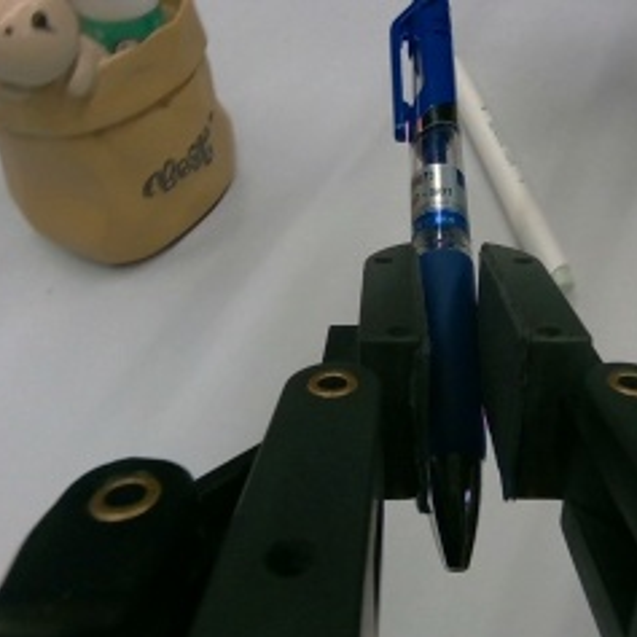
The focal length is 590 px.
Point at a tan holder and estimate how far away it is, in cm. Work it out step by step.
Position in the image: (119, 157)
Opposite edges: (9, 183), (221, 105)
Size in pixels = sqrt((221 - 9)^2 + (183 - 105)^2) = 226 px
True size ≈ 7.8 cm
Depth = focal length * true size / size in pixels = 590 * 7.8 / 226 = 20.4 cm
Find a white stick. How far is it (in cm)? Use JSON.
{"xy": [538, 235], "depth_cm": 22.7}
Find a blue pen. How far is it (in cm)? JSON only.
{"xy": [420, 30], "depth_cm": 13.7}
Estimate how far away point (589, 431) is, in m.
0.070
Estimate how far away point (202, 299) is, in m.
0.219
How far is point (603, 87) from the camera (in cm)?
29.4
